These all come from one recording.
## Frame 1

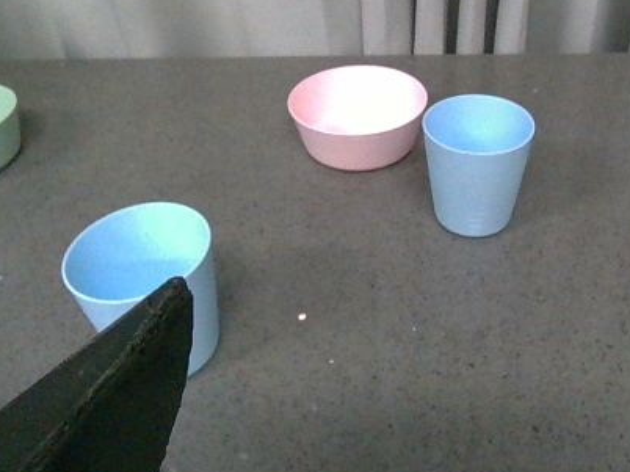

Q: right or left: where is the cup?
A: right
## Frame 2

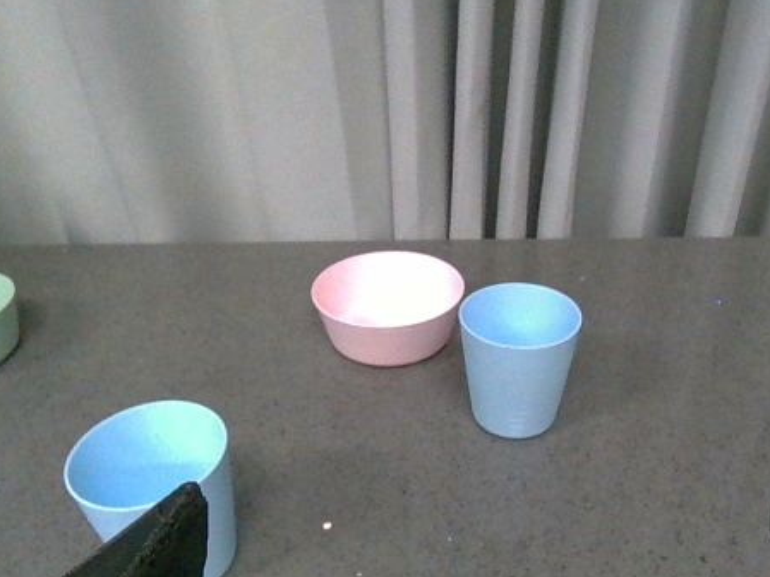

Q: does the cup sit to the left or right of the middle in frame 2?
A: right
